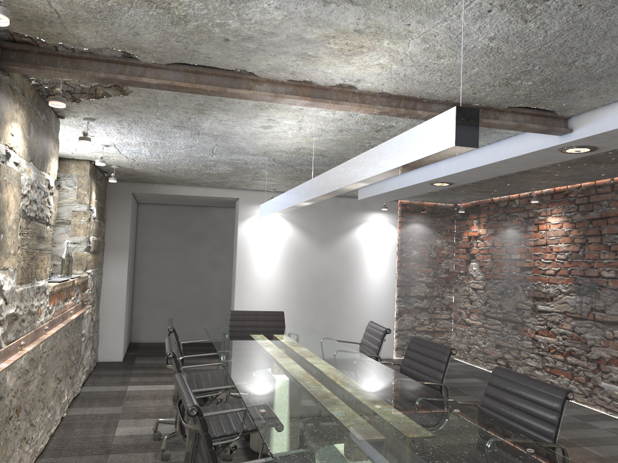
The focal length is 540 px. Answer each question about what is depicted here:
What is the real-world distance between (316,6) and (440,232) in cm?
468

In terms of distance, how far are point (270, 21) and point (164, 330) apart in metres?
6.55

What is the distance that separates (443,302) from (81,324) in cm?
376

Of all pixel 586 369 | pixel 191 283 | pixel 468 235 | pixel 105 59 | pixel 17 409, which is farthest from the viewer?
pixel 191 283

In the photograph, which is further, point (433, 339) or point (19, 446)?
point (433, 339)

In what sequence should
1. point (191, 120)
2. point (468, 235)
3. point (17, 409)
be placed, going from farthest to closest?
point (468, 235)
point (191, 120)
point (17, 409)

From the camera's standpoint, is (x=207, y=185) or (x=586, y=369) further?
(x=207, y=185)

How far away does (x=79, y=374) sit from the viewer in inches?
189

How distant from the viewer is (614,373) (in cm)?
371

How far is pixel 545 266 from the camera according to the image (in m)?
4.43

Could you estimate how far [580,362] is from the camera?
158 inches

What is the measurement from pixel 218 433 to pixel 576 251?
3.03 meters

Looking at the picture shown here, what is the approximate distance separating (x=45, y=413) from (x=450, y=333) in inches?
159

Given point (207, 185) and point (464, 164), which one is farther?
point (207, 185)

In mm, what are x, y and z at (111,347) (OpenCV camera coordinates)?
(-2321, 1368, 6303)

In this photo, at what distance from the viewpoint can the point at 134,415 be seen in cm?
426

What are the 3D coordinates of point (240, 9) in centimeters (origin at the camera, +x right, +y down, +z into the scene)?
(-24, -77, 185)

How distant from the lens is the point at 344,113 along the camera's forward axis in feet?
10.1

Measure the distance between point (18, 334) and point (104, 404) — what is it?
6.70 ft

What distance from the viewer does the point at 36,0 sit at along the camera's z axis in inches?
72.2

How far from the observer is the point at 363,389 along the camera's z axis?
2462 millimetres

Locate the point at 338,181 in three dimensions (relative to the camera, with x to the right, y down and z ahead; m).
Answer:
(0.14, -0.23, 2.47)

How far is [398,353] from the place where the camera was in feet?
23.3
